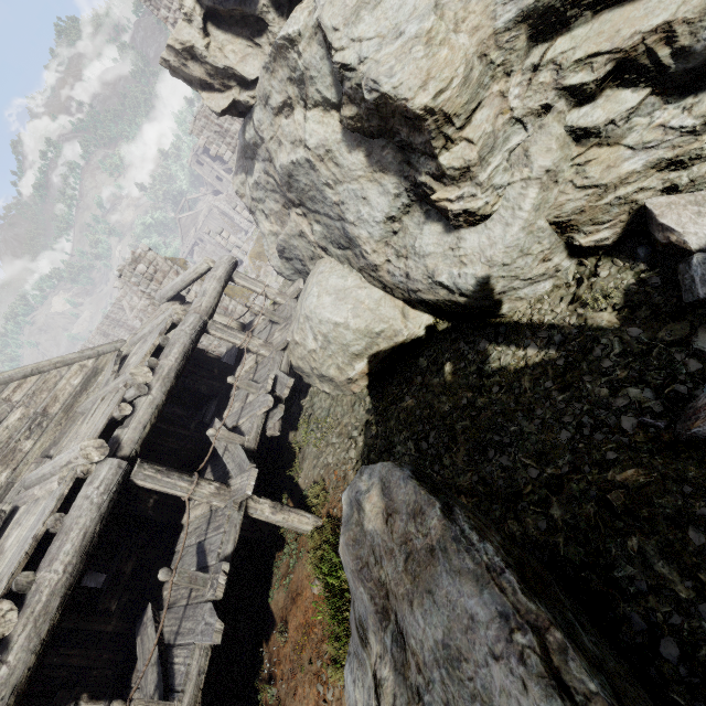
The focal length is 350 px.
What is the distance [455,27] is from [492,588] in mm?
5794

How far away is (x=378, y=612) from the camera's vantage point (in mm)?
2799

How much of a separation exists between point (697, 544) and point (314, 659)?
6125 mm

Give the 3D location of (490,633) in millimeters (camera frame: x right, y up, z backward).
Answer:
(755, -1544, -1941)

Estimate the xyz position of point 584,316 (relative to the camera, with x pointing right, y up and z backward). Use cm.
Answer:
(336, 54, -513)

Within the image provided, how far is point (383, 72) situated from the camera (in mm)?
4520

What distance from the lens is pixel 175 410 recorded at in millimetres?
12898

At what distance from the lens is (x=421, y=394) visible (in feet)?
23.4

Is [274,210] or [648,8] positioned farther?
[274,210]

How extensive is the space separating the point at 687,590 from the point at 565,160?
4.91 metres

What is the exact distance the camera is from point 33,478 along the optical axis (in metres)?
6.48

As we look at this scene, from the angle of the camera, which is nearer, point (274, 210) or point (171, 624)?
point (171, 624)

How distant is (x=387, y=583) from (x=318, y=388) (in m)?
7.46

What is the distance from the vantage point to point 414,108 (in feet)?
14.6

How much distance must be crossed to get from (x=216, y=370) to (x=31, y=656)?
739cm

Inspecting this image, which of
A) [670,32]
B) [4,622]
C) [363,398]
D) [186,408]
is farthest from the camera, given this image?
[186,408]

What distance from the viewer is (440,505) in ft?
8.87

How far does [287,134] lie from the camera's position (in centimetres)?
728

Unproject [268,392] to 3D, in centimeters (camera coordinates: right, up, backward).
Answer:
(-214, -99, -895)

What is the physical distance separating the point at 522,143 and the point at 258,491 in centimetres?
976

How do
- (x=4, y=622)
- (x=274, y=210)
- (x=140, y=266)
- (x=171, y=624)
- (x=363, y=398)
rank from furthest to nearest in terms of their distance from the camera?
1. (x=140, y=266)
2. (x=274, y=210)
3. (x=363, y=398)
4. (x=171, y=624)
5. (x=4, y=622)

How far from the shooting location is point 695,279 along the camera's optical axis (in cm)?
373

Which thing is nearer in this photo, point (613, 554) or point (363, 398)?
point (613, 554)
